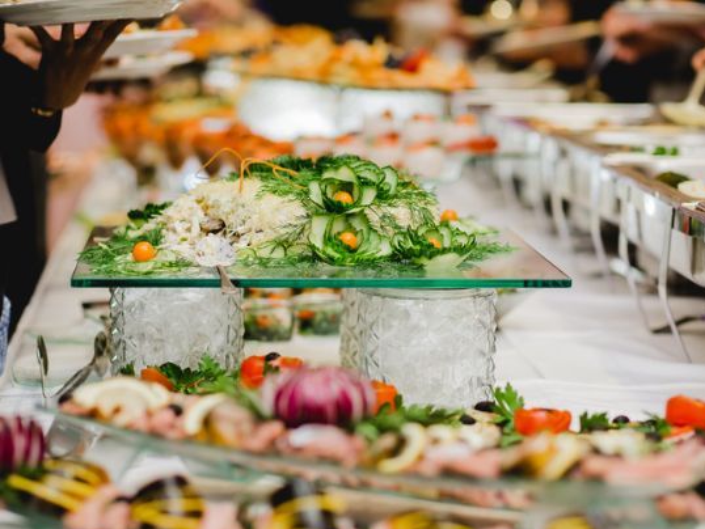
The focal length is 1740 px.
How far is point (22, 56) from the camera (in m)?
1.939
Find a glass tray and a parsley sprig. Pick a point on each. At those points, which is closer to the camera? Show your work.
Glass tray: pixel (361, 477), depth ≈ 122.3 cm
Parsley sprig: pixel (404, 418), depth ≈ 137.0 cm
Compare the depths: 122.3 < 137.0
Closer: glass tray
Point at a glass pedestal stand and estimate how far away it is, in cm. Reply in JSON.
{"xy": [423, 342], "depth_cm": 154.9}
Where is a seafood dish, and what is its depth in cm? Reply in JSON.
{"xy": [443, 432], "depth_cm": 133.4}
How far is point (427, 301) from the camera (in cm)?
154.1
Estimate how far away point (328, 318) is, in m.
1.926
